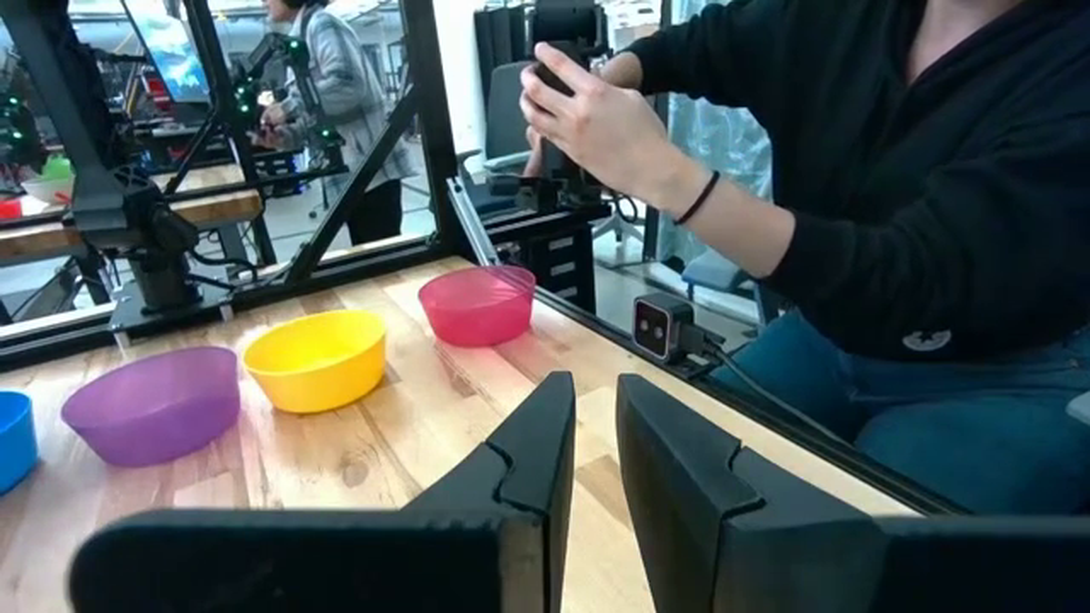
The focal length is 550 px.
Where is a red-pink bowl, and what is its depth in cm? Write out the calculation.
Pixel: (494, 320)
Opposite edges: (424, 311), (532, 303)
Size in pixels = √((532 − 424)² + (311 − 303)²) = 108 px
Actual size ≈ 10.7 cm
Distance from the camera = focal length × actual size ÷ size in pixels = 550 × 10.7 ÷ 108 = 54.5 cm
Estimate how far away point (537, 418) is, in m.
0.08
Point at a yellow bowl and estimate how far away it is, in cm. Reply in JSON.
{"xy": [304, 383], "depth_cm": 42.3}
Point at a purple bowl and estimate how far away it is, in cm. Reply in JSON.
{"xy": [145, 416], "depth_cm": 38.1}
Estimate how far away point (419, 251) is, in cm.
81.3
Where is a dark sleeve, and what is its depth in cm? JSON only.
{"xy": [947, 269], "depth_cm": 38.3}
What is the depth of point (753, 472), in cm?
6.6
